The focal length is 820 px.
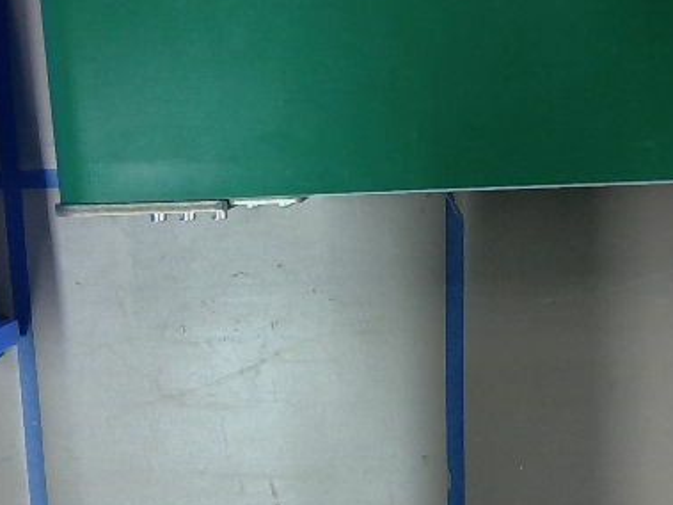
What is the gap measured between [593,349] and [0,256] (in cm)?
33.0

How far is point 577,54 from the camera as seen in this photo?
35.8 cm

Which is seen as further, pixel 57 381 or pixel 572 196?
pixel 57 381

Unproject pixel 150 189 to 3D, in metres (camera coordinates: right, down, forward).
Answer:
(-0.084, -0.029, 0.380)

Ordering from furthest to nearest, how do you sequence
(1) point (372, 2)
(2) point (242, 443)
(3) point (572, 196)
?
(2) point (242, 443)
(3) point (572, 196)
(1) point (372, 2)

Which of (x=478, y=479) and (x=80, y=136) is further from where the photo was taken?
(x=478, y=479)

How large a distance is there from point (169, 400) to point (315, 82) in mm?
206

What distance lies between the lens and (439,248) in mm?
445

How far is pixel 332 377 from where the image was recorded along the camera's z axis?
46.0cm

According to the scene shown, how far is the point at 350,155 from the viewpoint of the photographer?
1.218ft

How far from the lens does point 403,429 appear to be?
46.2 centimetres

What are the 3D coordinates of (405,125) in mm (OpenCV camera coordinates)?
(31, -57, 368)

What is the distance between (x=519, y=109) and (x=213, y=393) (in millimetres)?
232

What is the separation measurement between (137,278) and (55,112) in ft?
0.368

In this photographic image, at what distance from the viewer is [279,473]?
0.471 m

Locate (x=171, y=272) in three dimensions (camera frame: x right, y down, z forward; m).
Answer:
(-0.090, 0.011, 0.458)

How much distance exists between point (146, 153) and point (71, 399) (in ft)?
0.559

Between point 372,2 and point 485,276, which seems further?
point 485,276

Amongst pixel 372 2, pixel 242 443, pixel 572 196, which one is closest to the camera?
pixel 372 2

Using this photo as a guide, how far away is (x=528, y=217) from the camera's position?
0.439 meters

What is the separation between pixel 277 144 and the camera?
374mm

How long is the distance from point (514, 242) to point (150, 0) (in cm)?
21.9

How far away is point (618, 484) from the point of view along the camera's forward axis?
45.8 centimetres
